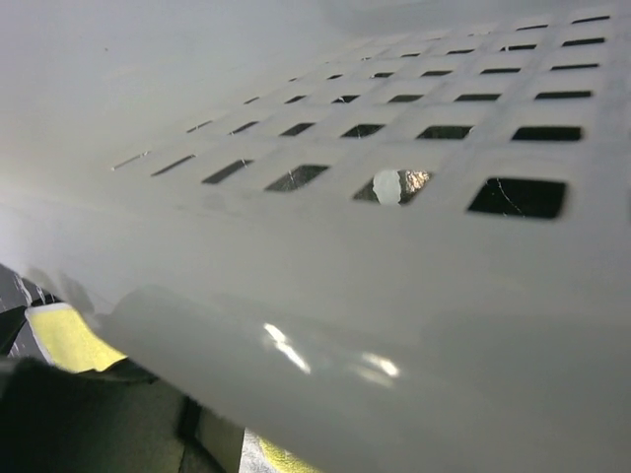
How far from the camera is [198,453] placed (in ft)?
0.245

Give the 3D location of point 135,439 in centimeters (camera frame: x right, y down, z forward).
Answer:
(-2.7, 2.9, 5.6)

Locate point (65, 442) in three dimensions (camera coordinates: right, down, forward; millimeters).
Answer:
(-28, 22, 42)

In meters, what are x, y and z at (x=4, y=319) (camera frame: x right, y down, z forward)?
(-0.369, 0.093, 0.447)

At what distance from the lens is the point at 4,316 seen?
17.69 inches

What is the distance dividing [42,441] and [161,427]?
0.022m

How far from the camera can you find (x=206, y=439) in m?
0.080

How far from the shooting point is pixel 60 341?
42.5cm

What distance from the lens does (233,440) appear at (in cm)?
10.3

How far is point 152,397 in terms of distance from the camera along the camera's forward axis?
0.055 m

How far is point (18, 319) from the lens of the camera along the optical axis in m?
0.446

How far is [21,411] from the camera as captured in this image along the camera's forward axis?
0.036 m

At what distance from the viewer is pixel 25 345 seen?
530mm
